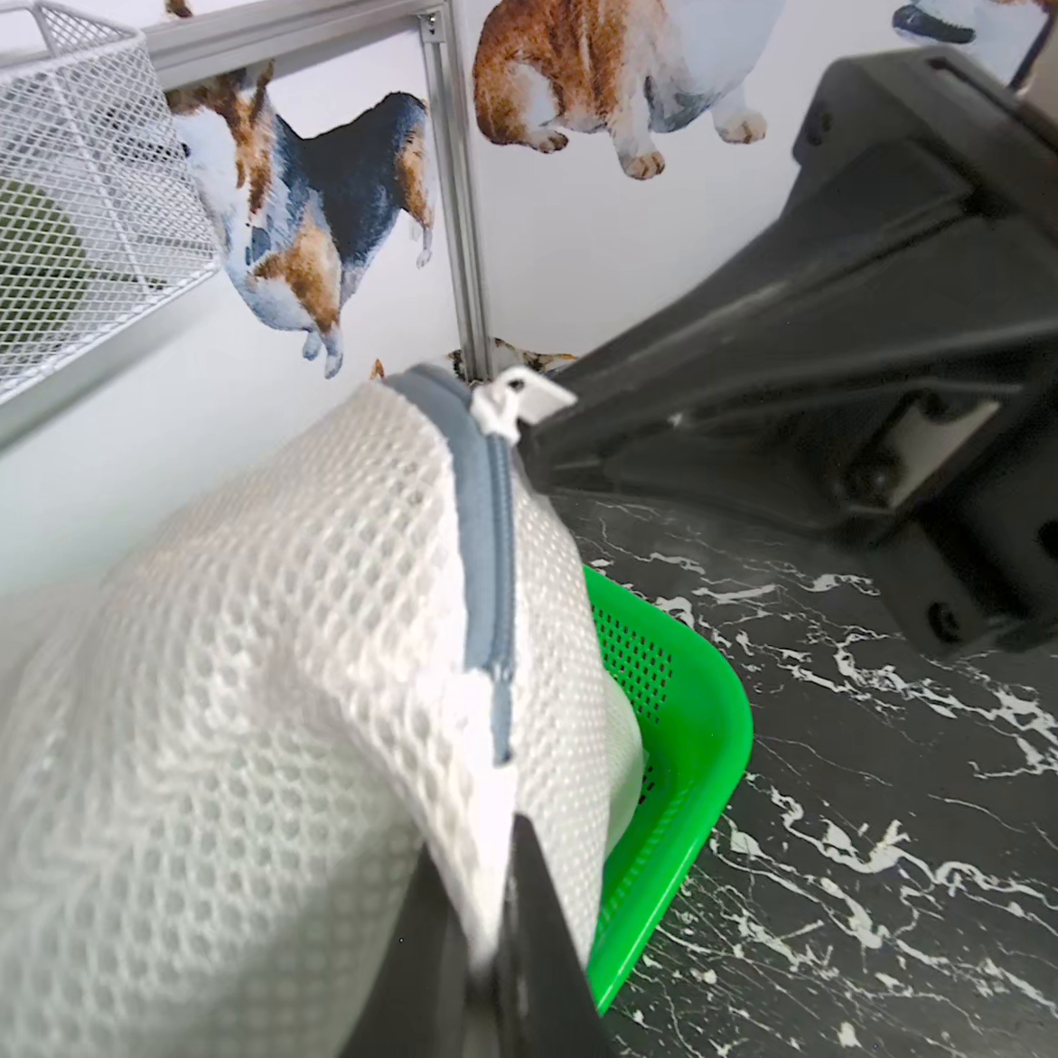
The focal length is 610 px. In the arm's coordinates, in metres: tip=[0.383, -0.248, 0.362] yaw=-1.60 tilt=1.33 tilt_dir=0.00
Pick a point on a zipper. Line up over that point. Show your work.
Zipper: at (488, 555)
Going straight down, the gripper lands at: (486, 846)
Error right in the image ≈ 0.004 m
Error up in the image ≈ 0.026 m
Image right, in the arm's axes = (cos(yaw), sin(yaw)) = (cos(-1.60), sin(-1.60)) = (-0.029, -1.000)
Image up, in the arm's axes = (-sin(yaw), cos(yaw)) = (1.000, -0.029)
Move = error right × image right + error up × image up = 0.004 × (-0.029, -1.000) + 0.026 × (1.000, -0.029) = (0.026, -0.005) m
Target = tip + move = (0.383, -0.248) + (0.026, -0.005) = (0.409, -0.253) m
Distance to move = √(0.026² + (-0.005)²) = 0.026 m
Lined up to begin with (within 0.02 m)? 0.026 ≥ 0.02, so no
